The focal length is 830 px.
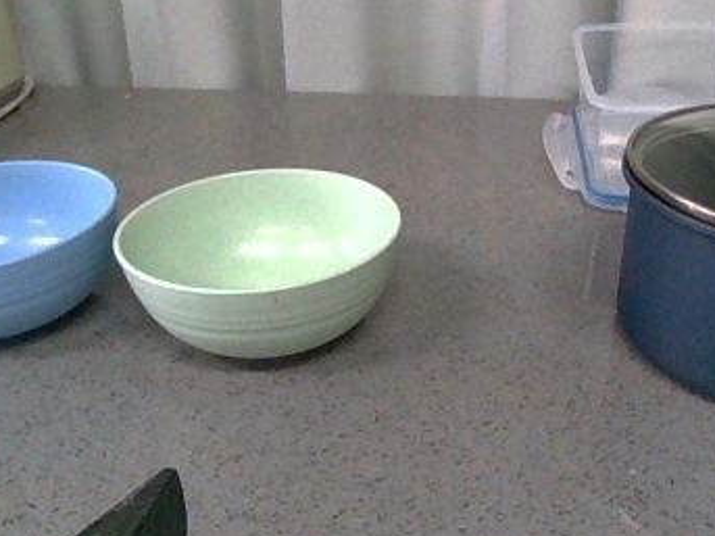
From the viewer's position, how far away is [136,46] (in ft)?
2.628

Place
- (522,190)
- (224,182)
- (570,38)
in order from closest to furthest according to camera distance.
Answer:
(224,182) → (522,190) → (570,38)

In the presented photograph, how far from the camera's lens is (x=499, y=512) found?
0.301 metres

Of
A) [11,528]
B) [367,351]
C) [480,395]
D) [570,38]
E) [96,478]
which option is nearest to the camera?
[11,528]

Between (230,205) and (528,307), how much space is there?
6.66 inches

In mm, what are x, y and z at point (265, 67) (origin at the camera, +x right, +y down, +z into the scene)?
(-86, -191, 815)

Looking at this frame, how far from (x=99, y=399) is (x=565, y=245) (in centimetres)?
27.3

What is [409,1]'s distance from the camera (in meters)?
0.751

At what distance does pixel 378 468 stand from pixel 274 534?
0.164 feet

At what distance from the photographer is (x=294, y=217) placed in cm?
46.6

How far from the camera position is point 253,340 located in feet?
1.205

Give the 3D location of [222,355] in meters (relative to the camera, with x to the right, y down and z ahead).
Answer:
(-0.064, 0.042, 0.406)

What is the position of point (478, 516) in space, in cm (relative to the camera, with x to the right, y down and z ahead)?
(4.5, 9.2, 30.0)

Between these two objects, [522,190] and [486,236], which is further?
[522,190]

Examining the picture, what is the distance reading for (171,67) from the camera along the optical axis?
2.644 feet

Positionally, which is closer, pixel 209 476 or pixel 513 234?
pixel 209 476

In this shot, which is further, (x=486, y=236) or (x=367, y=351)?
(x=486, y=236)

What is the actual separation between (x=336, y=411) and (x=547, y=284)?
0.498 ft

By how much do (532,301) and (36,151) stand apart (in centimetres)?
43.2

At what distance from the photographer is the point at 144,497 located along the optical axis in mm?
93

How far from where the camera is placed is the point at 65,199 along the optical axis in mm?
481

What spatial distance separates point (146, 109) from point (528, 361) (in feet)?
1.632

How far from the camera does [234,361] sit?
0.400m
